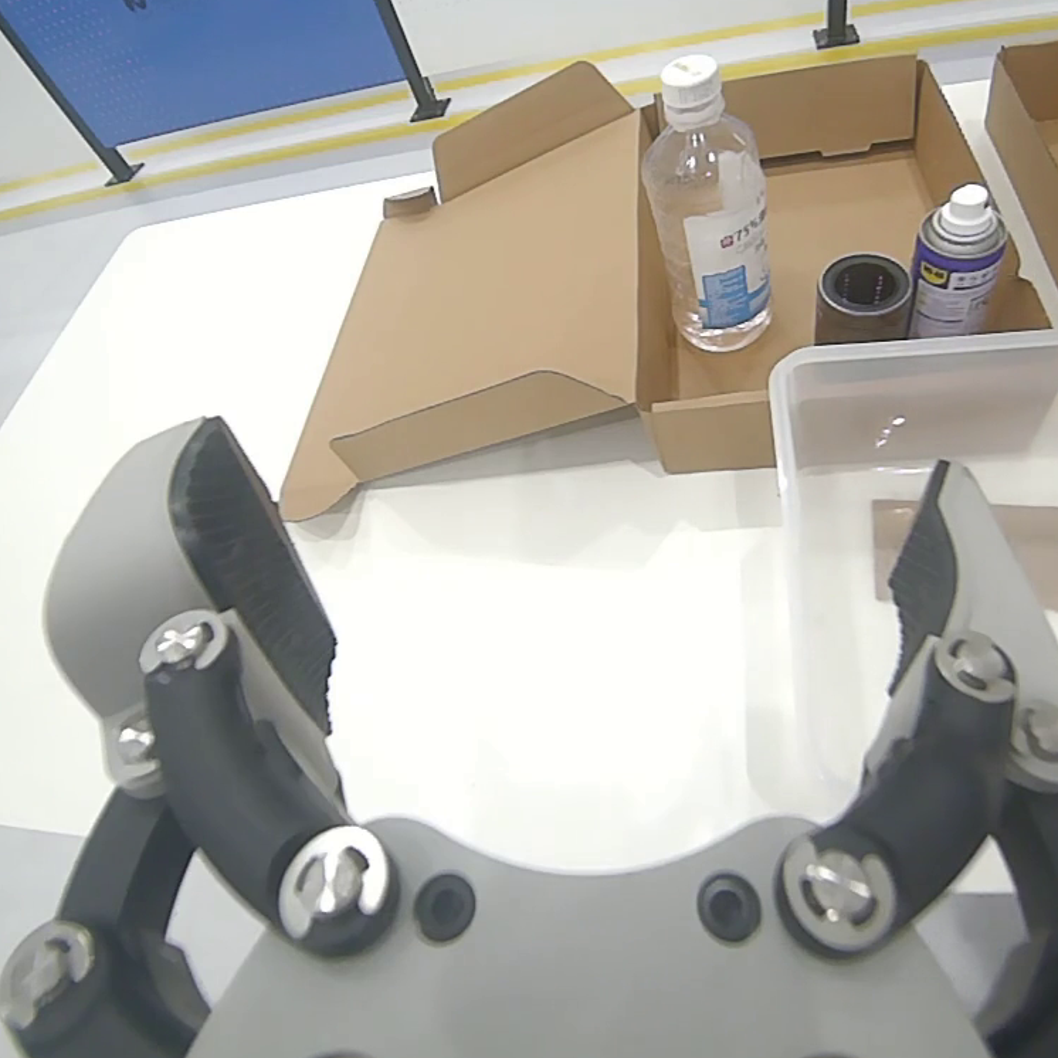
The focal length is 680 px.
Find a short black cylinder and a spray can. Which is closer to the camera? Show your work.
Short black cylinder: at (864, 298), depth ≈ 39.3 cm
Spray can: at (959, 263), depth ≈ 34.6 cm
Comparison: 34.6 < 39.3
Closer: spray can
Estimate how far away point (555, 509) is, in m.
0.42
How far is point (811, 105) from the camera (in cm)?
52.5
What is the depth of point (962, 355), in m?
0.30
